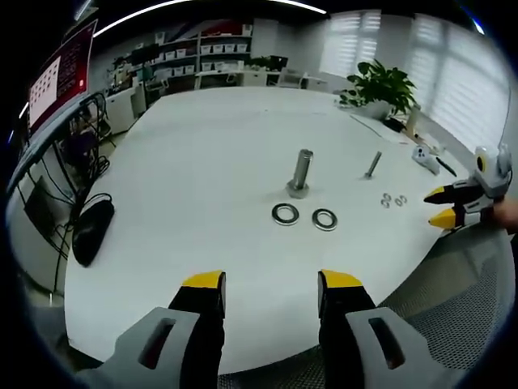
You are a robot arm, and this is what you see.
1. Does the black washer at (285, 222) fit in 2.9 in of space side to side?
yes
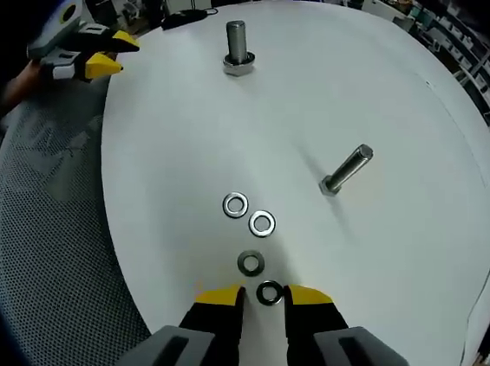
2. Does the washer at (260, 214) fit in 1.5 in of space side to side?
yes
